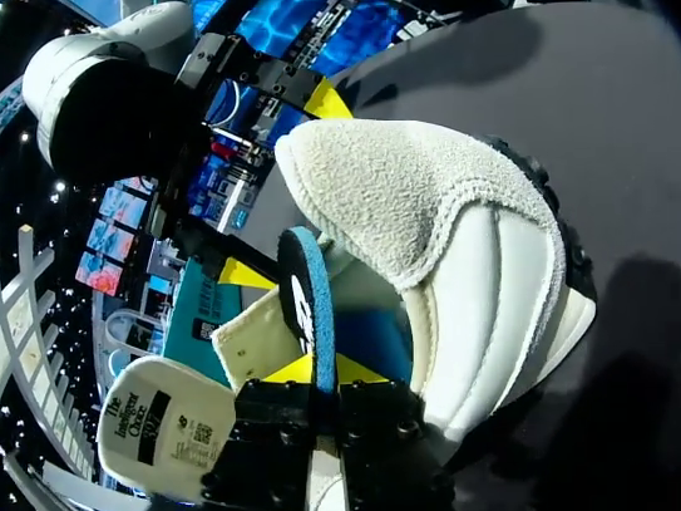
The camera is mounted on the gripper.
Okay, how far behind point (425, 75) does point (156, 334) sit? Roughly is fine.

Roughly 13 ft.

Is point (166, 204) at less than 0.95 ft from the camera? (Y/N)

Y

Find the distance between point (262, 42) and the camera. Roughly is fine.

Depth: 5 ft.

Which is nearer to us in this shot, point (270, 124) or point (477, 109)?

Point (477, 109) sits closer.

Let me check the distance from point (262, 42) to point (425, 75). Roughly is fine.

My estimate is 7 ft.

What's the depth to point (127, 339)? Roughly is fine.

12 ft, roughly.

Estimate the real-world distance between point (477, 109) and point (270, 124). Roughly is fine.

7 ft or so.

